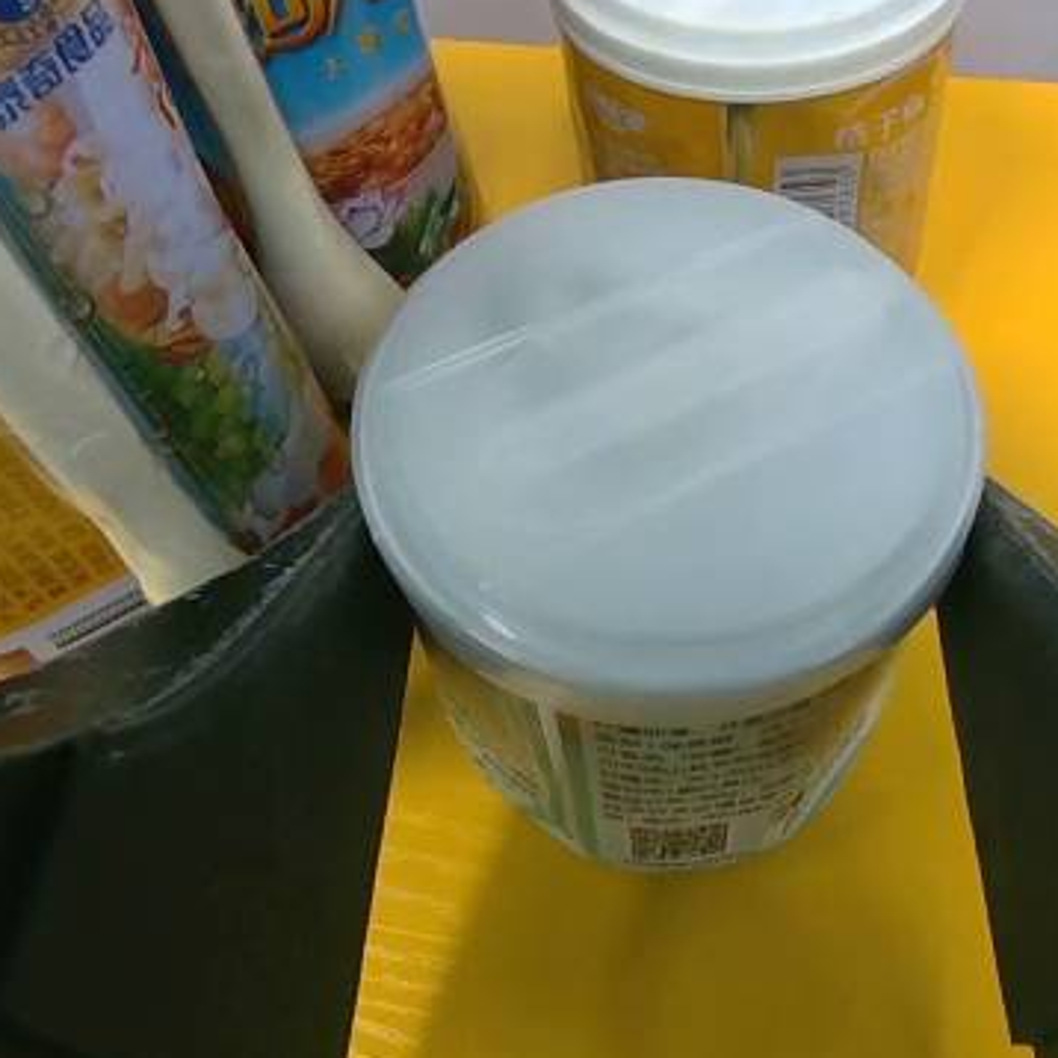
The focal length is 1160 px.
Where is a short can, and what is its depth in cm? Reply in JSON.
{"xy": [669, 486], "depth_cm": 11.6}
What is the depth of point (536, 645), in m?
0.107
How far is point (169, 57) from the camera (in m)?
0.143
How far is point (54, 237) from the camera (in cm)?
10.3
